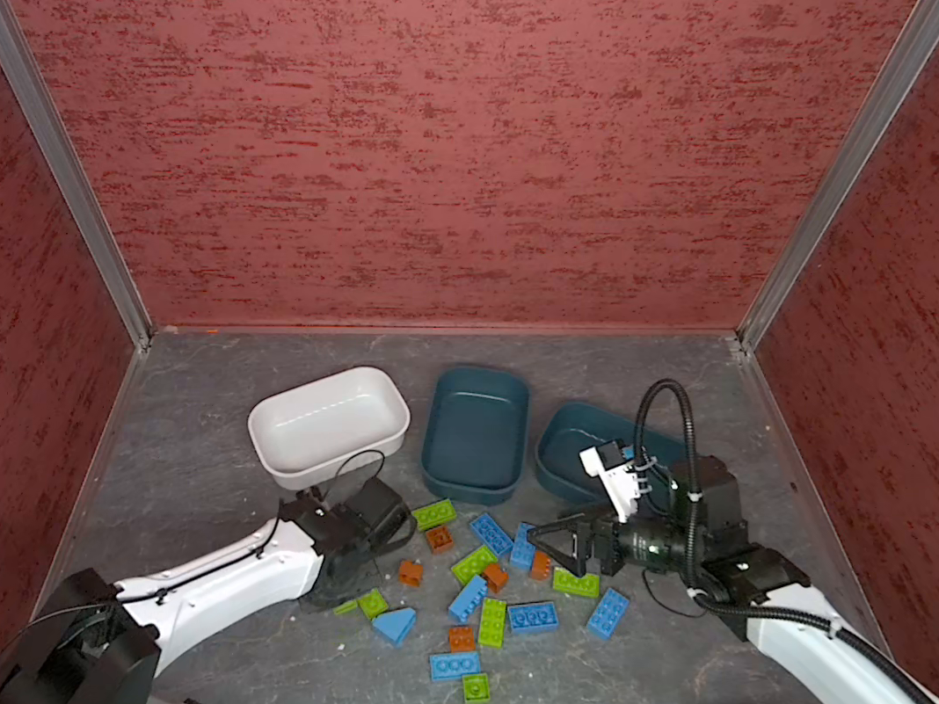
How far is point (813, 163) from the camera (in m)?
1.018
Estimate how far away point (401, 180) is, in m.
1.022
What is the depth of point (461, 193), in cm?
104.1
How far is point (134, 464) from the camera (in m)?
1.047
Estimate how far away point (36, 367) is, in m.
0.943
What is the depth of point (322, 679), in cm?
83.4
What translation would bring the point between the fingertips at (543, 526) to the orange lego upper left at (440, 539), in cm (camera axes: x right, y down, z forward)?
-12.4, 5.4, 16.4
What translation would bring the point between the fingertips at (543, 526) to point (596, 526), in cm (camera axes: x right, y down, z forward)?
4.1, -1.8, -8.8
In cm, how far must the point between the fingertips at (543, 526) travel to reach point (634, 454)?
15.1
